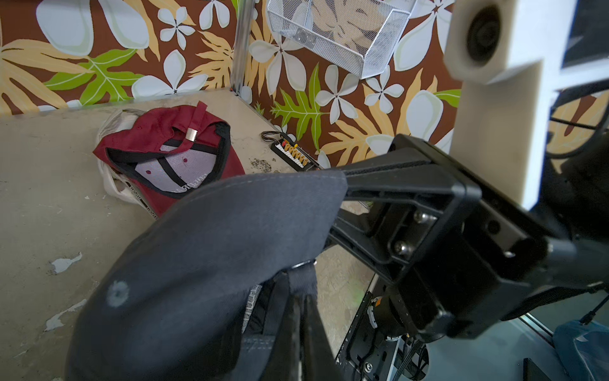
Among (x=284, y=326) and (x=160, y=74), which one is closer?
(x=284, y=326)

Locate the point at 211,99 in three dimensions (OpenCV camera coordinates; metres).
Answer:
(-0.292, -0.265, 0.686)

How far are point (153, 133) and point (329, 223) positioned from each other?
0.41 m

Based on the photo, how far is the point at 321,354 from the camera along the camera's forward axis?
0.207 feet

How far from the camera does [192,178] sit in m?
0.42

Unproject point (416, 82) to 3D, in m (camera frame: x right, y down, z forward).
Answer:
(0.261, -0.224, 0.487)

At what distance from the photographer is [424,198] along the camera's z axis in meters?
0.10

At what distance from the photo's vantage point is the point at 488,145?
0.10 metres

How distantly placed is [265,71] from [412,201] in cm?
76.3

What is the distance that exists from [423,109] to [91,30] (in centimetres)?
74.3

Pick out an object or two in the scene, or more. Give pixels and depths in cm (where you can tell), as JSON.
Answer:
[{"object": "grey cap", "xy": [214, 247]}, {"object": "table", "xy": [49, 197], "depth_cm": 34.5}, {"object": "red cap", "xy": [158, 155], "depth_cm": 36.4}, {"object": "buckle", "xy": [304, 263]}]

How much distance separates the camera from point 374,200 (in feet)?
0.35

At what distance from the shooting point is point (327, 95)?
0.63 m

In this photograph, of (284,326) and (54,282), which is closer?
(284,326)

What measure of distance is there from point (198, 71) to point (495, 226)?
813 millimetres

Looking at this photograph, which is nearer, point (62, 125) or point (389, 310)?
point (389, 310)

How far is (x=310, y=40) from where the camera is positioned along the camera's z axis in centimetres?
45.7

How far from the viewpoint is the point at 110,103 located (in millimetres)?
540
